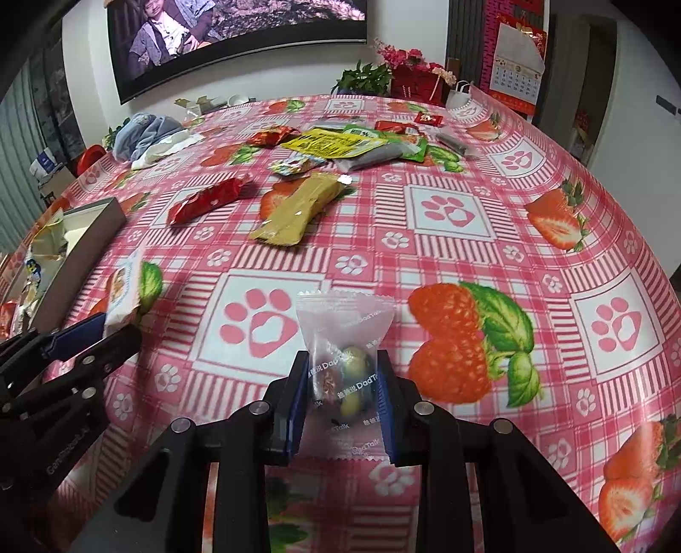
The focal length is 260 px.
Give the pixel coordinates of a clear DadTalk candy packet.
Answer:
(345,336)

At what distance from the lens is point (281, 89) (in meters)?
1.223

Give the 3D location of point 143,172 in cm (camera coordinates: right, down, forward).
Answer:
(-33.1, -19.6, 30.8)

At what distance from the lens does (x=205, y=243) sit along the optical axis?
0.187 metres

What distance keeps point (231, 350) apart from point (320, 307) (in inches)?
2.27

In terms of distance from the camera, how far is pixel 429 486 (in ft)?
0.150

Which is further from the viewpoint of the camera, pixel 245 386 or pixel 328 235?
pixel 328 235

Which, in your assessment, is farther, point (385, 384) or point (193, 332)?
point (193, 332)

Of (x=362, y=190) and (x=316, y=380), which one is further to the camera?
(x=362, y=190)

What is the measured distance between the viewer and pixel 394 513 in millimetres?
82

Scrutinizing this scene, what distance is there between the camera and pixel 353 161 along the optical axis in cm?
24.0

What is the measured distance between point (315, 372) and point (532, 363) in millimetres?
124

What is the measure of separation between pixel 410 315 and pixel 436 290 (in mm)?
26

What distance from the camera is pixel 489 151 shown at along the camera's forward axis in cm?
29.1

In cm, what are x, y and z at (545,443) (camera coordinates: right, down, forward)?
(10.8, 8.2, 9.2)

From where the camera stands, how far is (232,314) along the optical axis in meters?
0.146

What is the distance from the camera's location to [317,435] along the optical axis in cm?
10.3

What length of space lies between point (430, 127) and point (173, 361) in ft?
1.478
